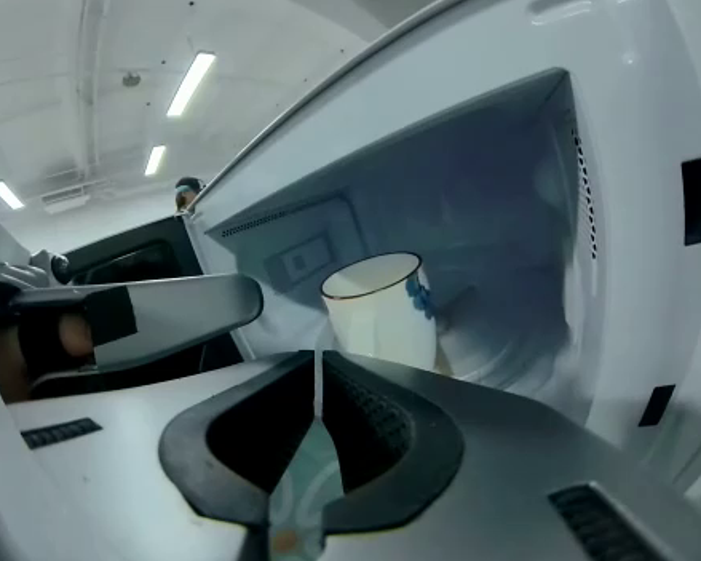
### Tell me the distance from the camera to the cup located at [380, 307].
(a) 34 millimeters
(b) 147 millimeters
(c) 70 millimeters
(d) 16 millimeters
(b)

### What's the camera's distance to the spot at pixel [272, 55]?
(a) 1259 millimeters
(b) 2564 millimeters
(b)

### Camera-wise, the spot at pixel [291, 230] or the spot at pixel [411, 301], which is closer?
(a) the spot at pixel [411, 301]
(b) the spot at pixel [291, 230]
(a)

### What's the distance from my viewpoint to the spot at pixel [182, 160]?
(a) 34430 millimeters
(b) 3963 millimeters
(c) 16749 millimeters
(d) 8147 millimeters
(b)

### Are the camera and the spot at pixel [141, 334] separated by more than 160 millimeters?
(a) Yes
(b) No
(b)

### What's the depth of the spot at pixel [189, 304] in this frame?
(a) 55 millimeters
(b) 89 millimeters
(b)

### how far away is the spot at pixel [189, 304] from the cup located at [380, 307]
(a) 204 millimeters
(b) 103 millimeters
(b)

